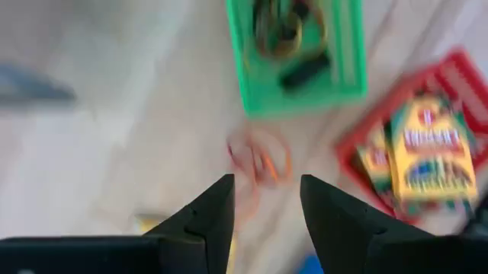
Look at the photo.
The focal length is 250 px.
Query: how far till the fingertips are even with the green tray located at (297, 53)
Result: 17.8 cm.
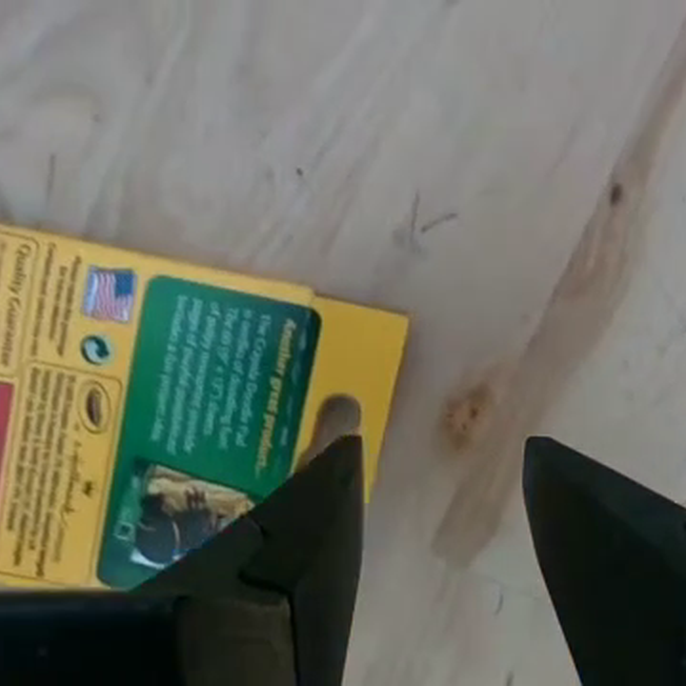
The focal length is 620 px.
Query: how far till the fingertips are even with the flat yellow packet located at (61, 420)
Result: 1.0 cm.
